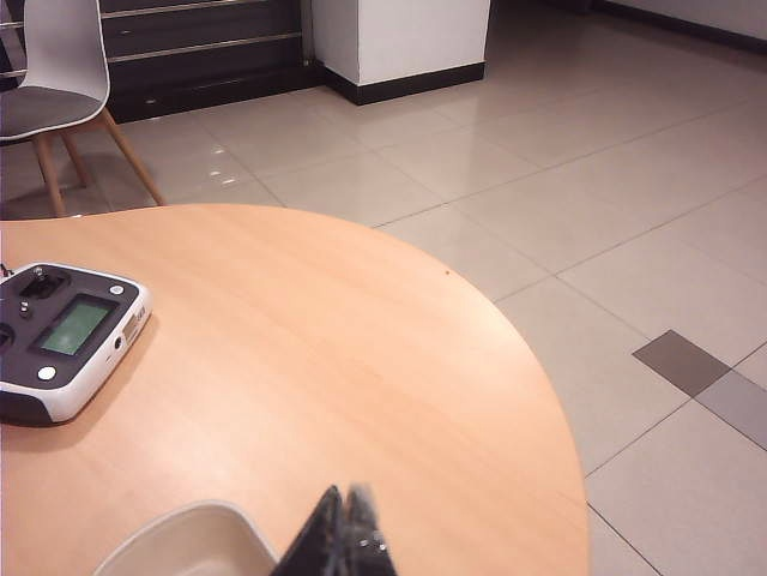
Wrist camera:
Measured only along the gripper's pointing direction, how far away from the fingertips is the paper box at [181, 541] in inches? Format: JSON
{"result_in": 7.0}
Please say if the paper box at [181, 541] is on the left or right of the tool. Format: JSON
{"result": "left"}
